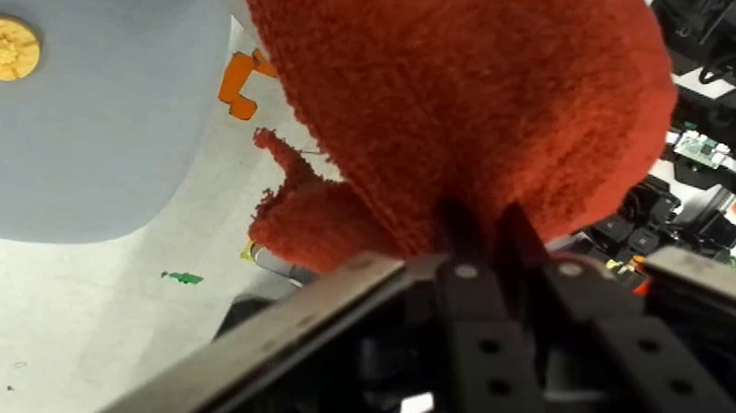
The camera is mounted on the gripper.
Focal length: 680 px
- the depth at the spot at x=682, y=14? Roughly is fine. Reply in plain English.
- The camera sees the spot at x=682, y=14 at a depth of 69 centimeters.
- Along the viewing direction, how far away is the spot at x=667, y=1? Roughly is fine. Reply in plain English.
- From the lens, the spot at x=667, y=1 is about 71 centimeters away.
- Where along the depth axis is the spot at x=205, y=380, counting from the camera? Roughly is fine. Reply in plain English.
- The spot at x=205, y=380 sits 10 centimeters from the camera.
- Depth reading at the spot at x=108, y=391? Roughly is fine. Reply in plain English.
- The range from the camera to the spot at x=108, y=391 is 166 centimeters.
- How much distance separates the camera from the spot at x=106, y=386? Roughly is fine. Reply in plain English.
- From the lens, the spot at x=106, y=386 is about 165 centimeters away.
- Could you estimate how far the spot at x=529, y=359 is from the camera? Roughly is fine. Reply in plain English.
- The range from the camera to the spot at x=529, y=359 is 10 centimeters.
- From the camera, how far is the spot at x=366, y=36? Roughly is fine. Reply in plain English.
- The range from the camera to the spot at x=366, y=36 is 17 centimeters.
